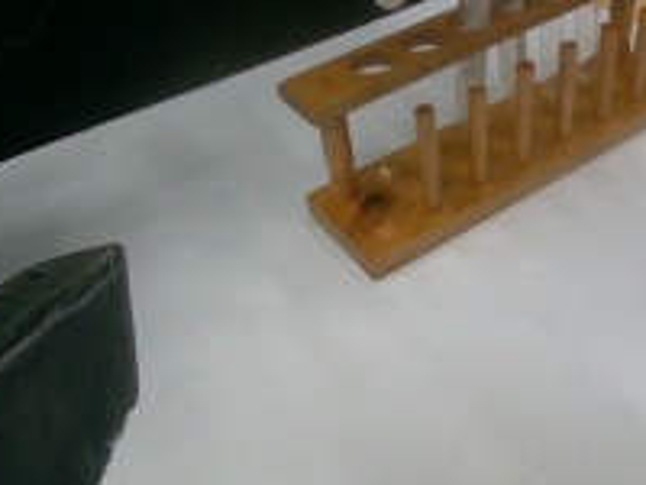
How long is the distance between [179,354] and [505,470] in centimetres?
15.8

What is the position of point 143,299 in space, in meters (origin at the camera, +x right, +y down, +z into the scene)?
(-0.089, 0.028, 0.368)

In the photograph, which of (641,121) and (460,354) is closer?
(460,354)

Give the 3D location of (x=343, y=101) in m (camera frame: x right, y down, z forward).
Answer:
(0.010, -0.064, 0.321)

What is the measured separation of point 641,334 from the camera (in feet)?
0.960

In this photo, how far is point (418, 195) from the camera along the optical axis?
0.367 m

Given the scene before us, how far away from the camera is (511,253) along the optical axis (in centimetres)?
34.4

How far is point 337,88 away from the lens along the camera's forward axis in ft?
1.069

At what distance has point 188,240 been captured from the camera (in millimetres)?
397

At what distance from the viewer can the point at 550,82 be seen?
421 mm

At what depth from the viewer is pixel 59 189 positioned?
45.8 cm

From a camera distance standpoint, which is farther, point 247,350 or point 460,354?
point 247,350

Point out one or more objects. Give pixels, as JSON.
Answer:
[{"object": "rack", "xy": [495, 88]}]

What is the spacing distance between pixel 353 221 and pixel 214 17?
2.393ft

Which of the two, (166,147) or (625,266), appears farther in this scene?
(166,147)

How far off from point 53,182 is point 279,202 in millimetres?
156

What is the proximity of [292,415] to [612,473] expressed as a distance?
12.9 cm

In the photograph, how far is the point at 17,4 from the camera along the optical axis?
336 mm
